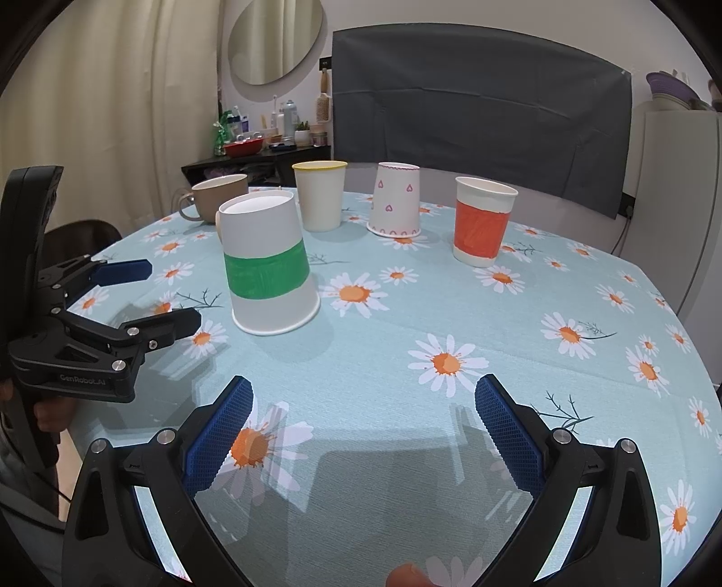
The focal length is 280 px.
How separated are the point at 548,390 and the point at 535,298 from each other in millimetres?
121

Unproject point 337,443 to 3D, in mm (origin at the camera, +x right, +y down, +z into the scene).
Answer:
(-12, 74, 130)

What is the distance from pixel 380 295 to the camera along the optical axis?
0.796ft

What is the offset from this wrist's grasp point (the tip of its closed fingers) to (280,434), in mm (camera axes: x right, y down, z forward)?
(-44, 35, 3)

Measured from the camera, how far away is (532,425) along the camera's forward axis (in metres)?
0.067

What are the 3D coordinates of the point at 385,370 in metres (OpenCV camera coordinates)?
(0.016, 0.045, 0.173)

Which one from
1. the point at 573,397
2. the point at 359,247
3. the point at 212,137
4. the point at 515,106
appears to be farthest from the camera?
the point at 212,137

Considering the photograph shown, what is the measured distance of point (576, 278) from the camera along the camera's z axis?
0.284 meters

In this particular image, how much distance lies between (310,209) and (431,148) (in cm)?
75.5

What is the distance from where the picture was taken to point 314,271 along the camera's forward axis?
275mm

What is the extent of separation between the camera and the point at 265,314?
0.618ft

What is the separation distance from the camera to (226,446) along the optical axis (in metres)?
0.081

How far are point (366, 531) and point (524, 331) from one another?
18.9 centimetres

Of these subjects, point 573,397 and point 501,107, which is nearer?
point 573,397

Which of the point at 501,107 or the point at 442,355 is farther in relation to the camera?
the point at 501,107

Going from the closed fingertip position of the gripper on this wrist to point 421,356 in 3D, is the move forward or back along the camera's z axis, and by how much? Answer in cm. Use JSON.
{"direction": "forward", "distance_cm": 5.4}

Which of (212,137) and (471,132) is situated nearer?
(471,132)

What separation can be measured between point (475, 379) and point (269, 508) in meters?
0.142

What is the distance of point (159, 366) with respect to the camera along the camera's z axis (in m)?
0.162

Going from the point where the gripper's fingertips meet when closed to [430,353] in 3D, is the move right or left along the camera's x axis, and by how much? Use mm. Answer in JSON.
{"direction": "right", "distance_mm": 47}

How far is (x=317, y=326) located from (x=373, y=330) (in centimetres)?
4.2

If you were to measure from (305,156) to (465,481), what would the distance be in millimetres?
1063

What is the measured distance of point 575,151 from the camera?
0.631m

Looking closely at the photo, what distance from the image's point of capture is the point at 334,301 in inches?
9.22

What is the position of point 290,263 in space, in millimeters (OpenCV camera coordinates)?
(-47, -25, 181)

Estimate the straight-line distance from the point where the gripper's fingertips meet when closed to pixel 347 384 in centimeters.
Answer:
3.9

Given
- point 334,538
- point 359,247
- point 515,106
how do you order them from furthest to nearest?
point 515,106 → point 359,247 → point 334,538
